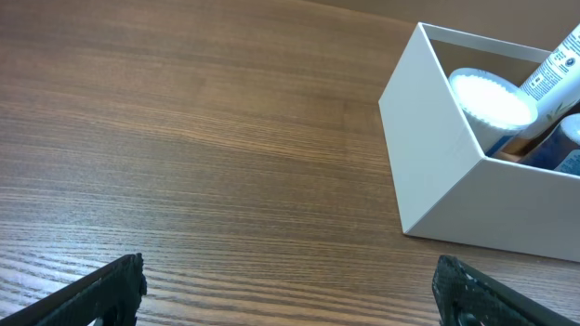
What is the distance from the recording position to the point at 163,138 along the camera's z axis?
0.281 meters

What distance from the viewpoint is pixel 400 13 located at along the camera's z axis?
54.8 centimetres

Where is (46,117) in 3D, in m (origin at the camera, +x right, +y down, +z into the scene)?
(-0.222, -0.042, 0.274)

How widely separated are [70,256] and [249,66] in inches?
10.80

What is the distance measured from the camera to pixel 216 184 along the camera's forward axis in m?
0.259

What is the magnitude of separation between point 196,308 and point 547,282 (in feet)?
0.934

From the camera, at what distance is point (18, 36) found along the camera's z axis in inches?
13.35

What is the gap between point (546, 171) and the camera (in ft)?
0.593

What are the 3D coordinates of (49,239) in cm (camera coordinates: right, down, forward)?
(-16.7, 5.3, 20.8)

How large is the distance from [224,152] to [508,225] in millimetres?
244

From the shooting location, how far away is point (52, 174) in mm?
239

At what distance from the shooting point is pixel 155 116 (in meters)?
0.298

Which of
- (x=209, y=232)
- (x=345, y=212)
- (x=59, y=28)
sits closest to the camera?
(x=209, y=232)

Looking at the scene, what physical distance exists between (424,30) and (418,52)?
0.024 m

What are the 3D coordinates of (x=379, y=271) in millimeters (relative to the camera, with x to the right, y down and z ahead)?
(70, 85, 233)

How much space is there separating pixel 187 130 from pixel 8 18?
281mm

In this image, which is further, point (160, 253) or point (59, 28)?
point (59, 28)

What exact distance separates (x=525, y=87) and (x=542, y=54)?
38 millimetres

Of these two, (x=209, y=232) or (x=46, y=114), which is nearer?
(x=209, y=232)

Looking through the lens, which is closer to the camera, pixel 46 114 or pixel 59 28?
pixel 46 114

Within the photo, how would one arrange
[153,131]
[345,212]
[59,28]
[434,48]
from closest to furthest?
[345,212] → [153,131] → [434,48] → [59,28]

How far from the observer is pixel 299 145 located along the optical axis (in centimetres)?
30.6

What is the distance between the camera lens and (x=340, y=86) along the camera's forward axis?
15.12 inches
